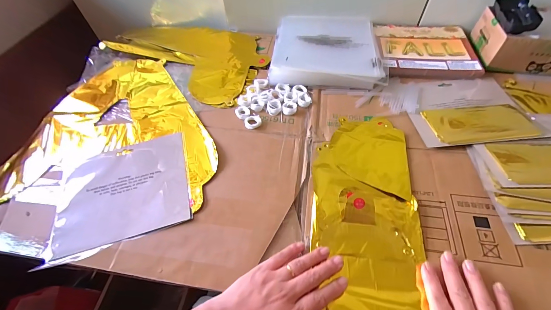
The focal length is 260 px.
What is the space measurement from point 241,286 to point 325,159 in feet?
0.73

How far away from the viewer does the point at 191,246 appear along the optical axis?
13.68 inches

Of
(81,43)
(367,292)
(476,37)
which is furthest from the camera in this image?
(81,43)

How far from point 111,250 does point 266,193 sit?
22.6 centimetres

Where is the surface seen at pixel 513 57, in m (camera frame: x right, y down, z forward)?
(0.454, -0.187, 0.487)

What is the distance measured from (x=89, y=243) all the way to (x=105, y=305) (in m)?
0.54

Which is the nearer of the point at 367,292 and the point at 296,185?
the point at 367,292

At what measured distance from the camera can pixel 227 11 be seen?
645 millimetres

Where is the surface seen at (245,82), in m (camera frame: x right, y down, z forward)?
(-0.064, -0.153, 0.538)

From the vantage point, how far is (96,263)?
1.106 feet

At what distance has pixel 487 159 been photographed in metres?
0.38

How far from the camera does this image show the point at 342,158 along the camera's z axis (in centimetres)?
41.1

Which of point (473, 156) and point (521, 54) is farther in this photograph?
point (521, 54)

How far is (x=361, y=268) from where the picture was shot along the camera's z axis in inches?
12.61

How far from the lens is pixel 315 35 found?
588 mm

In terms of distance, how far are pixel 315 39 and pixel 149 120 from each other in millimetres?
394

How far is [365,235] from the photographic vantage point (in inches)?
13.46

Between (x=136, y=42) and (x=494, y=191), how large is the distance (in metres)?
0.79

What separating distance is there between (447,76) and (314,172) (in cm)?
35.1

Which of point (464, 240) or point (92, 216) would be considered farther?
point (92, 216)

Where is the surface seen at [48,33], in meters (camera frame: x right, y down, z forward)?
(-0.700, -0.376, 0.789)

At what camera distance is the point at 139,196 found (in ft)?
1.31

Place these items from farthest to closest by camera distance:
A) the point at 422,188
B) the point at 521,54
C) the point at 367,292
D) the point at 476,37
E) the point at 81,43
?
1. the point at 81,43
2. the point at 476,37
3. the point at 521,54
4. the point at 422,188
5. the point at 367,292
